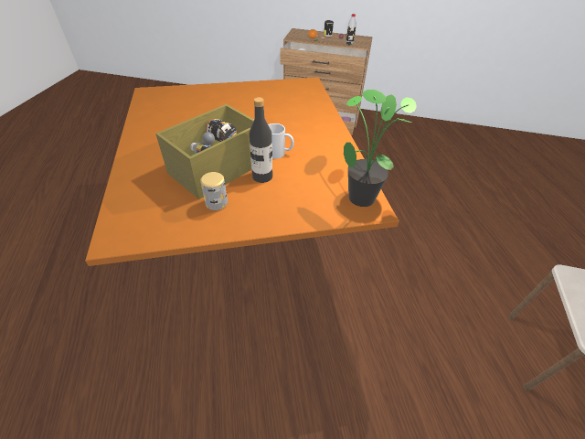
Measured from the camera, the farther of pixel x=352, y=359 and the bottle at pixel x=260, y=145 is pixel x=352, y=359.
From the lens, the mug at pixel x=279, y=140 is about one hundred thirty centimetres away.
The distance from the camera to pixel x=267, y=240 is one hundred seven centimetres.
The camera is separated from the can at pixel x=214, y=190 by one hundred eight centimetres.
Looking at the jar at pixel x=220, y=129 and pixel x=18, y=436, the camera sits closer to the jar at pixel x=220, y=129.
By my estimate, pixel x=181, y=133 is one hundred twenty-one centimetres from the camera.
Measured from the camera, pixel x=259, y=380 is one hundred sixty-three centimetres away.
